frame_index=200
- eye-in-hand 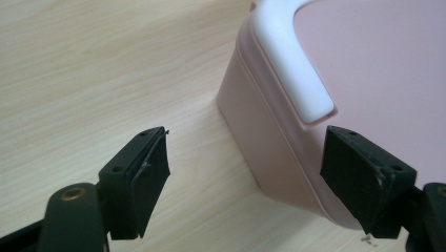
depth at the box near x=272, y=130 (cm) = 16.1
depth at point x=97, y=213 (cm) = 5.6
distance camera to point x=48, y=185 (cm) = 22.6
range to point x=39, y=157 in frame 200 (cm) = 22.9
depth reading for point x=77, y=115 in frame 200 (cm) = 24.4
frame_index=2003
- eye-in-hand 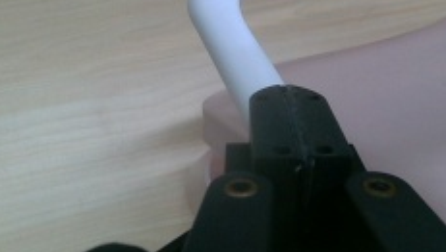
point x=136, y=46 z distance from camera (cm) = 35.9
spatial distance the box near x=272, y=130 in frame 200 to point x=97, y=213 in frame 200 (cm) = 12.5
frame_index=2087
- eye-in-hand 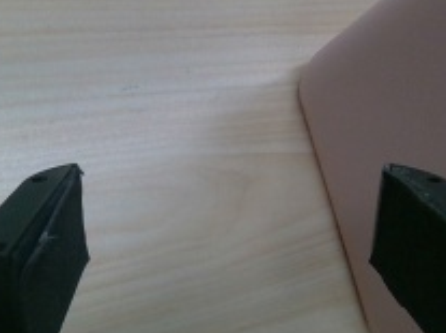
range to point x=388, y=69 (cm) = 18.3
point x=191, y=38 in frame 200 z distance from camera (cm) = 28.8
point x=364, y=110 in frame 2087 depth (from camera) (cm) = 19.6
